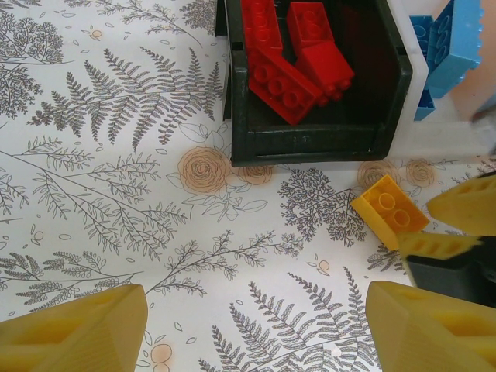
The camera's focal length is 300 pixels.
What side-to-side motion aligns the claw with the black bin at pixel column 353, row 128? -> 7.2 centimetres right
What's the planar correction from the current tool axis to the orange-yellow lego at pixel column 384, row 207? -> 9.8 centimetres right and 4.0 centimetres down
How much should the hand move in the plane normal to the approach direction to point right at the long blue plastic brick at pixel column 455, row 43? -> 14.0 centimetres right and 7.1 centimetres up
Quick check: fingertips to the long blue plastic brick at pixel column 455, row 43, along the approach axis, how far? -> 16.1 centimetres
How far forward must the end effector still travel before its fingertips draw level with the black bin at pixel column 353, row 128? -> 14.4 centimetres
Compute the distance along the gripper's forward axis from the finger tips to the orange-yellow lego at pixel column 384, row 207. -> 12.6 centimetres
